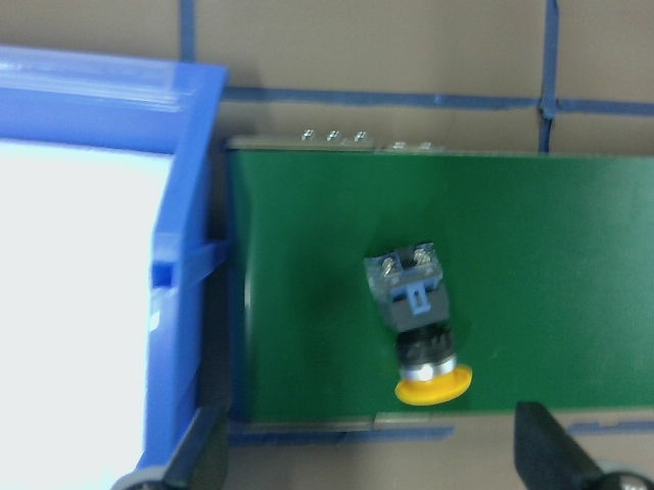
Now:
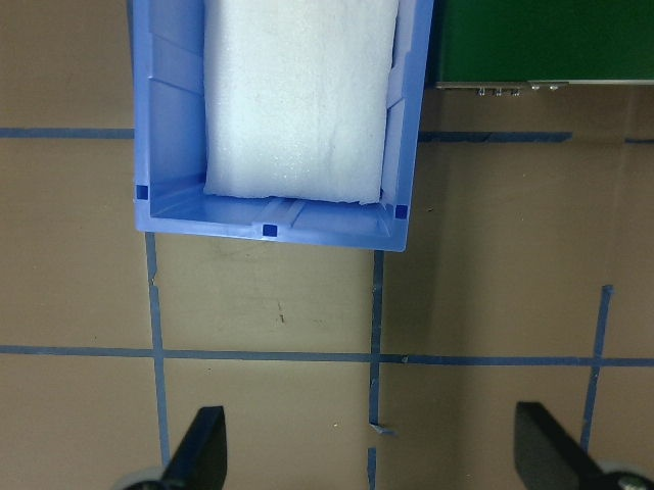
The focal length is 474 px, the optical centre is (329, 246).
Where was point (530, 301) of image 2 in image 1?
out of view
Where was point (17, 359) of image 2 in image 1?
out of view
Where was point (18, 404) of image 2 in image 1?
out of view
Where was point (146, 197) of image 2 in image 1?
out of view
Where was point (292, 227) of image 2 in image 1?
out of view
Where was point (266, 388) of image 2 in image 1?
out of view
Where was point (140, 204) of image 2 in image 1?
out of view
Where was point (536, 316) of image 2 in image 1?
out of view
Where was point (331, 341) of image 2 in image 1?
out of view
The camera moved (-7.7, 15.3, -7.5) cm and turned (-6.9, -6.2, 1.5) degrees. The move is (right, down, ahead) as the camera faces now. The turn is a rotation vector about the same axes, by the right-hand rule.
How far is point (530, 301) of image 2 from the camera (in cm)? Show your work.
Same point in image 1: out of view, so can't triangulate
Depth ~ 50.1 cm
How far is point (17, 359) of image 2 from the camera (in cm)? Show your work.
Same point in image 1: out of view, so can't triangulate
Depth ~ 53.1 cm
